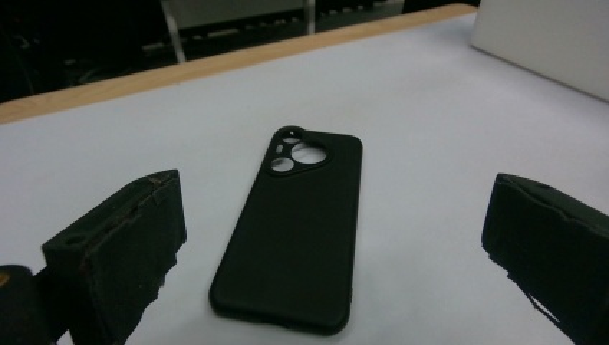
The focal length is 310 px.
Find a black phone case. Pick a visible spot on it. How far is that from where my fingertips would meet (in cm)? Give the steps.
Where the fingertips would meet: pixel (331, 193), depth ≈ 11.4 cm
Black phone case: pixel (285, 275), depth ≈ 17.6 cm
Forward = object depth − fingertip depth = 17.6 − 11.4 = 6.2 cm
Right of the fingertips ≈ -2.1 cm
Down from the fingertips ≈ 5.0 cm
Straight-line distance = √(forward² + right² + down²) = √(6.2² + (-2.1)² + 5.0²) = 8.2 cm
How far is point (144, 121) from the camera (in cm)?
30.2
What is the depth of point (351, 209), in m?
0.211
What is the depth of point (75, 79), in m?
1.632
